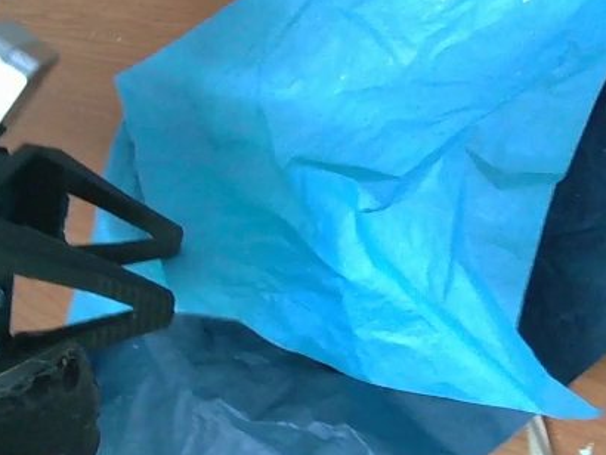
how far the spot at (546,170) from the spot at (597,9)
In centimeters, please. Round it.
I'd say 7 cm.
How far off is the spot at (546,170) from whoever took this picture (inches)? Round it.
Approximately 9 in.
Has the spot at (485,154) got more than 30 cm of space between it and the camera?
no
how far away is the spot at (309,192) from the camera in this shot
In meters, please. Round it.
The camera is 0.32 m from the spot at (309,192).
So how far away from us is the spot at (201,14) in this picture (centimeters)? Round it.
Around 43 cm.
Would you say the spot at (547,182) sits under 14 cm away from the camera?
no
